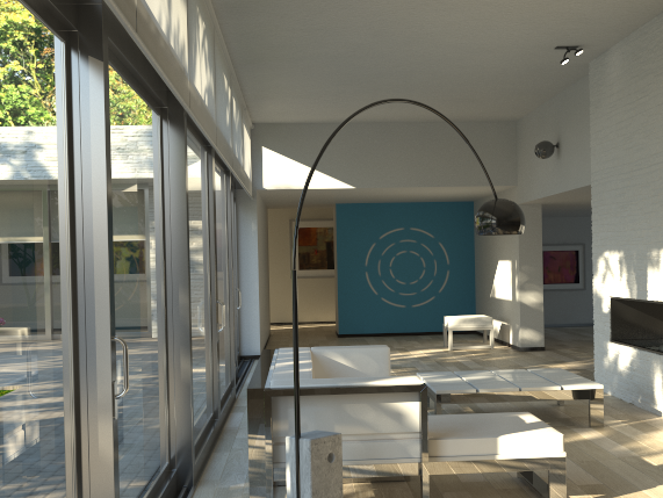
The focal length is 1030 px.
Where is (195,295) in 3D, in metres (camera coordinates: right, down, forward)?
(-0.85, 0.29, 6.53)

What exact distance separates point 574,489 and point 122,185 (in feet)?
9.28

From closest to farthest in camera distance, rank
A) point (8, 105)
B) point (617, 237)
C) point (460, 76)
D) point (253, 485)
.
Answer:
point (8, 105) < point (253, 485) < point (617, 237) < point (460, 76)

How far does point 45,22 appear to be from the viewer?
3526mm

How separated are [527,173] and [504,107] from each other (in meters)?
1.05

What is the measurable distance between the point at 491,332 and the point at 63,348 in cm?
1082

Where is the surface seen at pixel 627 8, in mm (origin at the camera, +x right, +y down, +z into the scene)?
(2172, -1763, 7491)

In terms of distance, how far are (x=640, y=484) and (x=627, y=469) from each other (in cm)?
40

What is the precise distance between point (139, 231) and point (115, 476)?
140 cm

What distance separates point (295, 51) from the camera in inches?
351

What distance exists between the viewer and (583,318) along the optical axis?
59.3 ft

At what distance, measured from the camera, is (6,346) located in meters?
2.97

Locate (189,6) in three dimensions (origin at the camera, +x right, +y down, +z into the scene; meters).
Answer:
(-0.80, -1.37, 5.94)

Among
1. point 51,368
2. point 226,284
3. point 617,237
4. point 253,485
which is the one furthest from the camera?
point 226,284

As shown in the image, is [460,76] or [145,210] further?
[460,76]

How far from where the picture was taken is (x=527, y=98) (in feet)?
38.1

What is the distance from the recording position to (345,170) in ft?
44.1

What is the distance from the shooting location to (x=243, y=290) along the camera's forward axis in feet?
43.9

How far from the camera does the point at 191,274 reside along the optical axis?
629cm

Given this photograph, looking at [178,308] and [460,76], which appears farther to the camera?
[460,76]

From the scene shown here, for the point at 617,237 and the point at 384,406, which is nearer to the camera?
the point at 384,406

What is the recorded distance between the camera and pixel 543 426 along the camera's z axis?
17.1 feet

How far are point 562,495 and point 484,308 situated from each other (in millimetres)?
11217
